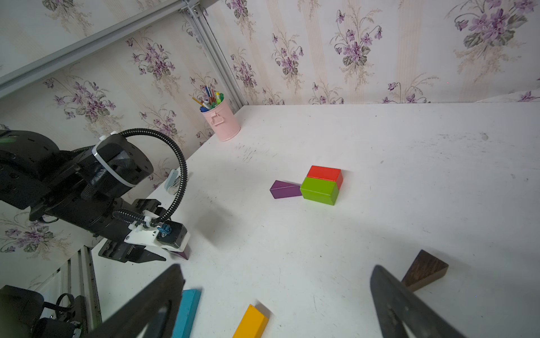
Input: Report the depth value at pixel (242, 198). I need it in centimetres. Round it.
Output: 44 centimetres.
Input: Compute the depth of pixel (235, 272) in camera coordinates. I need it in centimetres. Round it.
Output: 33 centimetres.
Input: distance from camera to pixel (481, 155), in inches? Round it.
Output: 12 inches.
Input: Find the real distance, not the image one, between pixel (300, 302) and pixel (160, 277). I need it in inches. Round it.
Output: 9 inches.
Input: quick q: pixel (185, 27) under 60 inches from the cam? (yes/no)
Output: Yes.
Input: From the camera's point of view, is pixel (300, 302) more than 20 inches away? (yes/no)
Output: No.
